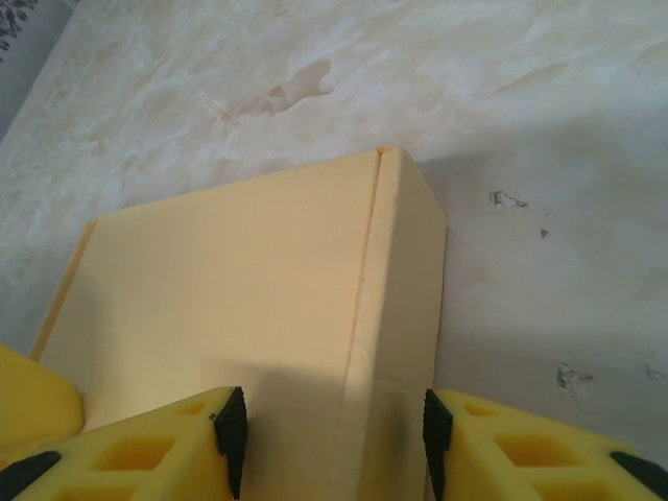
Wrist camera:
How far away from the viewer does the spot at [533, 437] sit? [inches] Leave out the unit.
2.7
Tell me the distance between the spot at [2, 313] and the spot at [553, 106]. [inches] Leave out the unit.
14.5
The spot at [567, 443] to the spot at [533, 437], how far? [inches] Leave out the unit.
0.2
